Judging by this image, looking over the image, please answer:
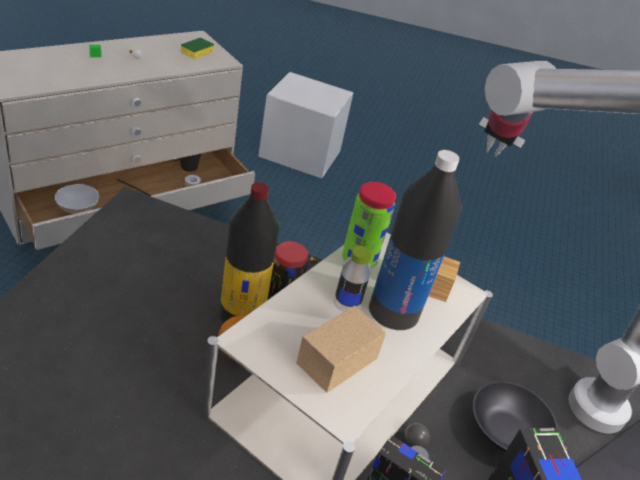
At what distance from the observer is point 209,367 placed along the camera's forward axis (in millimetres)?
1019

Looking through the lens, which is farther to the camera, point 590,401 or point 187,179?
point 187,179

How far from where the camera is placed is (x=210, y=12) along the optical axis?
4045 millimetres

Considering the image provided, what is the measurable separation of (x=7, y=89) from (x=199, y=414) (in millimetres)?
1325

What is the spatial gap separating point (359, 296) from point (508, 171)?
91.83 inches

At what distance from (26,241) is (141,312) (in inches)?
46.47

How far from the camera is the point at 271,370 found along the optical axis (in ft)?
3.174

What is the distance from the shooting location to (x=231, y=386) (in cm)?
116.7

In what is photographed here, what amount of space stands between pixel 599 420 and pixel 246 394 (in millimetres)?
650

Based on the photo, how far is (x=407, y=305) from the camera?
103.8cm

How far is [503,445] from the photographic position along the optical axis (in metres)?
1.166

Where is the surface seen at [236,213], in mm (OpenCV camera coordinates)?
(-145, -46, 1139)

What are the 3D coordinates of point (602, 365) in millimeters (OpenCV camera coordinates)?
(507, 225, 1182)

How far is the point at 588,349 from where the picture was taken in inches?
91.94

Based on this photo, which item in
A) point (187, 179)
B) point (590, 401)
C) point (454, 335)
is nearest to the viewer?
point (590, 401)

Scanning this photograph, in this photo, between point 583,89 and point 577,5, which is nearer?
point 583,89

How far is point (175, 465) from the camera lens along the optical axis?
3.392 ft
